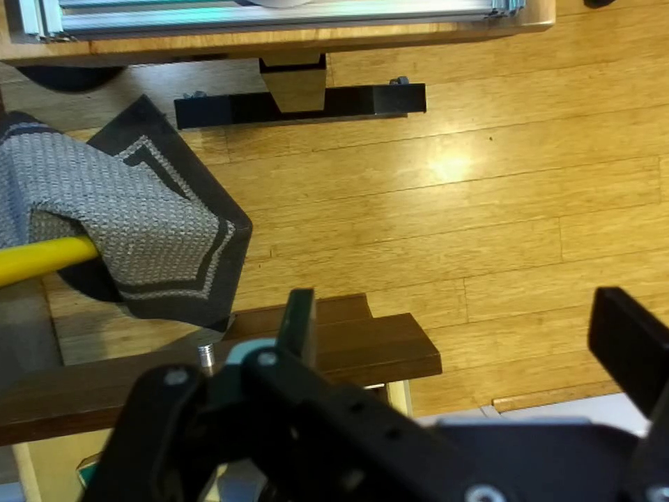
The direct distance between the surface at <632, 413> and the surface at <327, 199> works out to 3 ft.
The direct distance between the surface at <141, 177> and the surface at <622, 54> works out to 4 ft.
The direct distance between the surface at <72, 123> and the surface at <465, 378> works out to 4 ft.
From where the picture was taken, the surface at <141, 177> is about 4 ft away.
